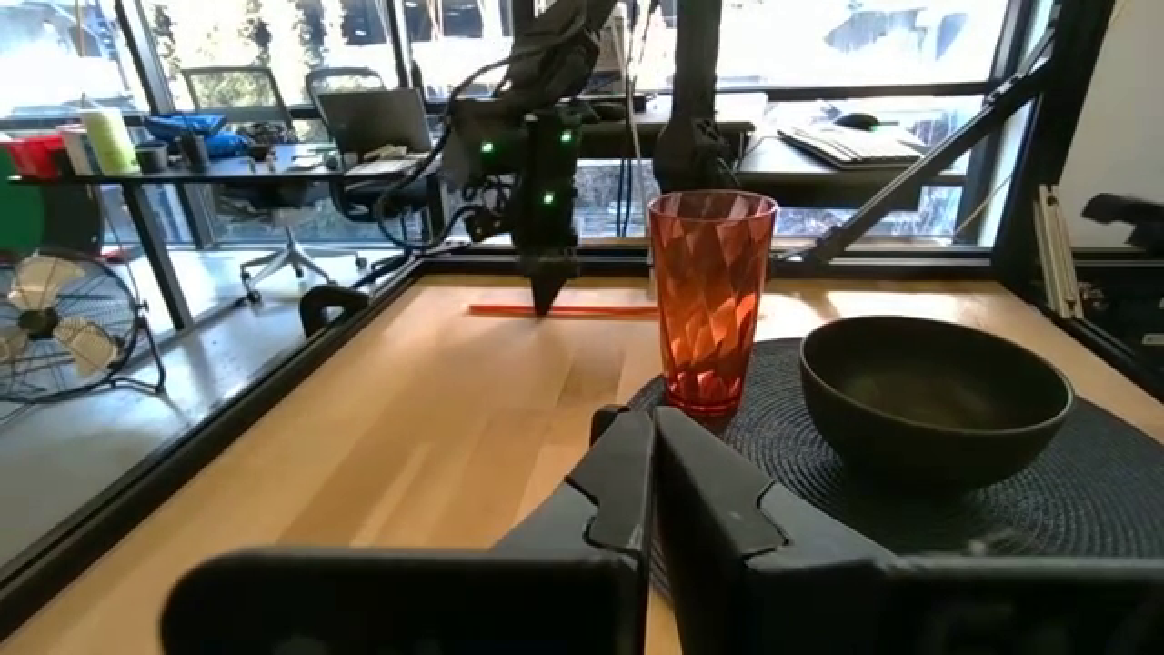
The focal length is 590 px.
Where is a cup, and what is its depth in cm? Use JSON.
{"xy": [710, 224], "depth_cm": 39.7}
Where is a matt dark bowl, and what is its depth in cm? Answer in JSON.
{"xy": [939, 406], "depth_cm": 40.5}
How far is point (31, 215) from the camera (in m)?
2.256
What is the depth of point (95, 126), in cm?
189.3
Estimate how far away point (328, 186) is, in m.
2.227
